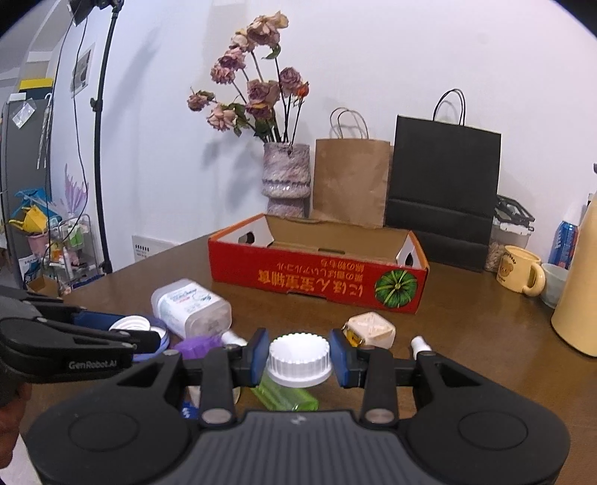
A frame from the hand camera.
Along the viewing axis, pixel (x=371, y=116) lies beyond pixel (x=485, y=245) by 11.7 cm.
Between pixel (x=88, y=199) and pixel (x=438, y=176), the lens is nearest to pixel (x=438, y=176).
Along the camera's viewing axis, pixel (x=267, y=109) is 57.0 cm out.
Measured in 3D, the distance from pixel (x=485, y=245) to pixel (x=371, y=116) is 44.0 cm.
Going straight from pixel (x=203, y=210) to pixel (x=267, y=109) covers 52.9 cm.
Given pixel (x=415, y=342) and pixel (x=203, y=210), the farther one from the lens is pixel (x=203, y=210).
